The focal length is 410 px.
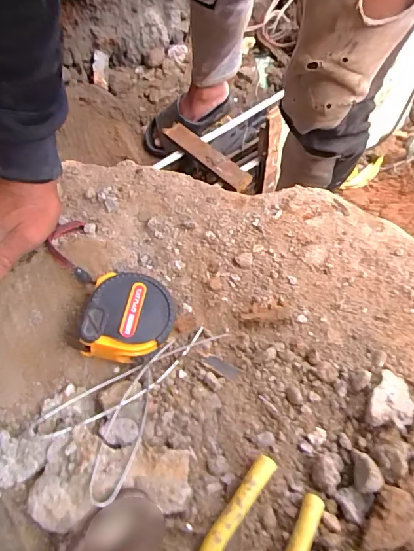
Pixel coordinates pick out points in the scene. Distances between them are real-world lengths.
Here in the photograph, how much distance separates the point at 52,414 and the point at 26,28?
0.933 feet

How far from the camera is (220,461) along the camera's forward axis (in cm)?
29.9

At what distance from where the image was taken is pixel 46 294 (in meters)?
0.358

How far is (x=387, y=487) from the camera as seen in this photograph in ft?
0.938

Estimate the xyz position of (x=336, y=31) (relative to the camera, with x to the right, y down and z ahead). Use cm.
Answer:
(13.6, -25.7, 43.6)

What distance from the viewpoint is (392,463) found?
0.958 ft

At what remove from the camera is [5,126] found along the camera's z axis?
1.141 feet

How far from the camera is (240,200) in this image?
0.456m

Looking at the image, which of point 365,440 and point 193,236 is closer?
point 365,440

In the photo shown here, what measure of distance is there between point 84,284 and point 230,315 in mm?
133

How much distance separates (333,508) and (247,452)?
0.068 metres

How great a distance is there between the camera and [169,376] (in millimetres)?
335

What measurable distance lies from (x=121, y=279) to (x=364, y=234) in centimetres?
25.6

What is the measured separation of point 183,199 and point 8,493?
0.312 metres

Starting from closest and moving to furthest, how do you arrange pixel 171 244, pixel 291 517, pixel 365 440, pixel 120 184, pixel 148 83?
pixel 291 517 → pixel 365 440 → pixel 171 244 → pixel 120 184 → pixel 148 83

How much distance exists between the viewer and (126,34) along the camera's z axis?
1.260 metres

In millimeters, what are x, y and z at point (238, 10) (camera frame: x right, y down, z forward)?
(58, -484, 755)

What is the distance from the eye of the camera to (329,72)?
461mm

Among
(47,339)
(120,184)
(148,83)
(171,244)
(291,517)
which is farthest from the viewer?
(148,83)

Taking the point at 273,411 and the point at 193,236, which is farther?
the point at 193,236

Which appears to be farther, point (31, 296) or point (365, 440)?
point (31, 296)

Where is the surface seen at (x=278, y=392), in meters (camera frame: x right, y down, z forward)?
(0.057, 0.094, 0.332)

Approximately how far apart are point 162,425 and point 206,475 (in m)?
0.048
